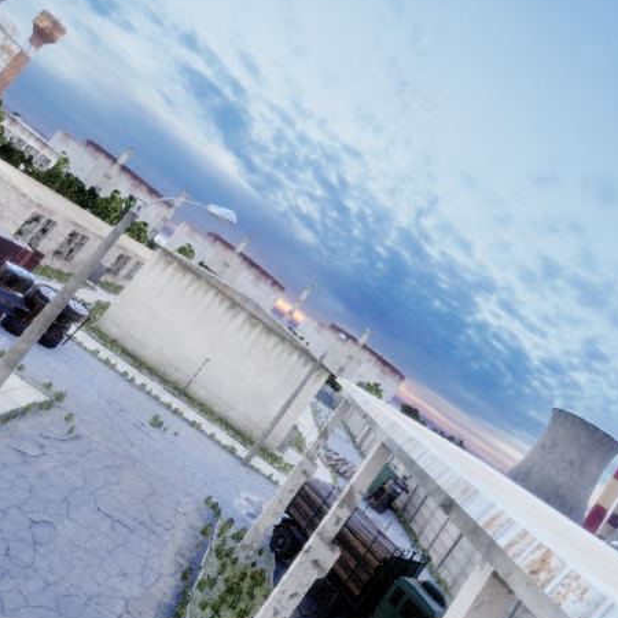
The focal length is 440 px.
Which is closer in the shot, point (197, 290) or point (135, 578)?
point (135, 578)

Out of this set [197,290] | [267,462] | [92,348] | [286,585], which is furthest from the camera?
[197,290]

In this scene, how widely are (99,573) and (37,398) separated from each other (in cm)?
937

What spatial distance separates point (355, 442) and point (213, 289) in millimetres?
48861

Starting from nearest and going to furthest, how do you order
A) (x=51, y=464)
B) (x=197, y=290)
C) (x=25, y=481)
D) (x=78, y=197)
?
(x=25, y=481) → (x=51, y=464) → (x=197, y=290) → (x=78, y=197)

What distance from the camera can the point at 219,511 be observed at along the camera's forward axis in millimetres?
19997

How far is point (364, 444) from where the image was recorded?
7199 cm

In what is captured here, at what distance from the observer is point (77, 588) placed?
462 inches

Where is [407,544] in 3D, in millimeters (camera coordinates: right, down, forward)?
(8481, 20155, 36996)

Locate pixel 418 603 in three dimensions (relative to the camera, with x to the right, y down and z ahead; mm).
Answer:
(3934, 10527, 15426)

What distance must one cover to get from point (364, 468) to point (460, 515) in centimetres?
530

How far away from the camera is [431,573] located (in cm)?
3368

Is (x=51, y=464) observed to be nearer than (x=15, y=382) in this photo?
Yes

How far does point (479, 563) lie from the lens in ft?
17.1

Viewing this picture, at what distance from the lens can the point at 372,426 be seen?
11605 millimetres

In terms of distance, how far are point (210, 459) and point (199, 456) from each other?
916 millimetres

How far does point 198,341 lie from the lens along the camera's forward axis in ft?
112

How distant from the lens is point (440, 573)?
113 ft

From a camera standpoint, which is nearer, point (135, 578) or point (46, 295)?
point (135, 578)

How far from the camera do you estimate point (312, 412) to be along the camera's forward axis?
241 feet

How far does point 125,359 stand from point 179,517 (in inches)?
685

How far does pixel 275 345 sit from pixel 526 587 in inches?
1204

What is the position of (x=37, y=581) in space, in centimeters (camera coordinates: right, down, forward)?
(-656, 665, 1119)
